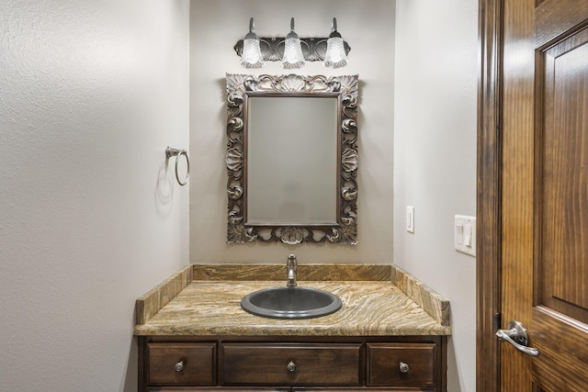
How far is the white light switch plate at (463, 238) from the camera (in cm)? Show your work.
Edge pixels: (465, 215), (465, 254)
Physical size ≈ 12.6 cm
Size in the image = 254 - 215 = 39 px
Focal length ≈ 310 px
Distance from the camera = focal length * physical size / size in the image = 310 * 12.6 / 39 = 100.2 cm
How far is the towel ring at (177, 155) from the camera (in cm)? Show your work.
Edge pixels: (176, 148), (180, 185)
Physical size ≈ 17.2 cm
Size in the image = sqrt((180 - 176)^2 + (185 - 148)^2) = 37 px
Distance from the camera = focal length * physical size / size in the image = 310 * 17.2 / 37 = 144.1 cm
